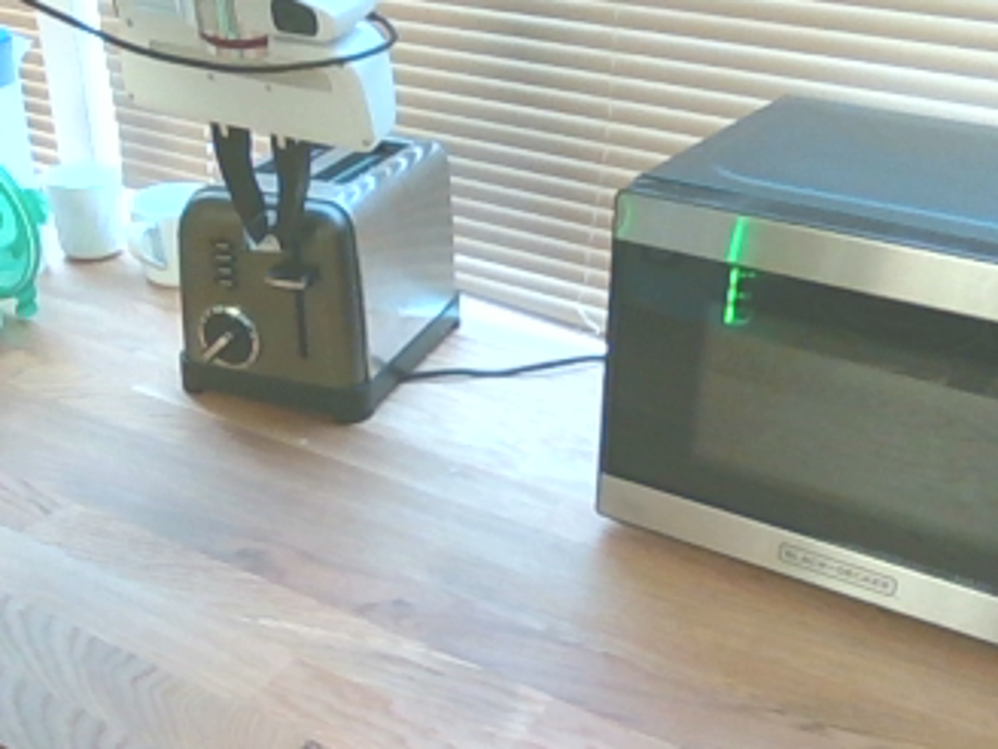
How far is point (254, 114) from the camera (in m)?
0.812
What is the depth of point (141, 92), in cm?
84.2
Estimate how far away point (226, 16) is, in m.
0.744
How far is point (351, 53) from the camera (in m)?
0.745
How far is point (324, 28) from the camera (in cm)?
73.2
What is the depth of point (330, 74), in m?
0.770
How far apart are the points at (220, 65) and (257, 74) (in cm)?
2.8
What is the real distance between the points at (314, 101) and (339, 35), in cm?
6.2
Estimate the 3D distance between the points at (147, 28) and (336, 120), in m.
0.146
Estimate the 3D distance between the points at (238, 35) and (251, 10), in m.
0.031
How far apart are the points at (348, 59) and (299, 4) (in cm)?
4.3
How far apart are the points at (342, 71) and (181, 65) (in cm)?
13.0
